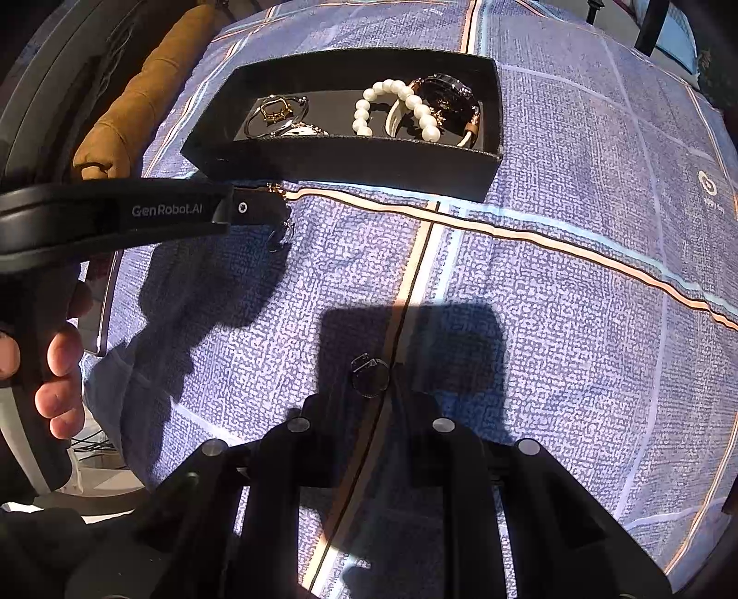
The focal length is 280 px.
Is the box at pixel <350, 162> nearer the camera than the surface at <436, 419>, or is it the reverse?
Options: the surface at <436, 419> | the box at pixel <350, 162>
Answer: the surface at <436, 419>
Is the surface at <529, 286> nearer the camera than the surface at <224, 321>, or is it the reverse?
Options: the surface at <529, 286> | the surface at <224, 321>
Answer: the surface at <529, 286>
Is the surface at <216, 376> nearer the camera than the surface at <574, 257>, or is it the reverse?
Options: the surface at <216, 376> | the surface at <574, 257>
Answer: the surface at <574, 257>
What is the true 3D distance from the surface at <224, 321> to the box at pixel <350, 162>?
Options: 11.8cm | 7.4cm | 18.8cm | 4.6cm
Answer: 11.8cm
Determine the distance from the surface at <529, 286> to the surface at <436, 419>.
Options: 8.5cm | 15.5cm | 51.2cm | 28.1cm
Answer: 8.5cm
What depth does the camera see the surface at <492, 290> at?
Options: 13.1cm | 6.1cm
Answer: 13.1cm
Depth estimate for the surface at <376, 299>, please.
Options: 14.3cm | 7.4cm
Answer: 14.3cm
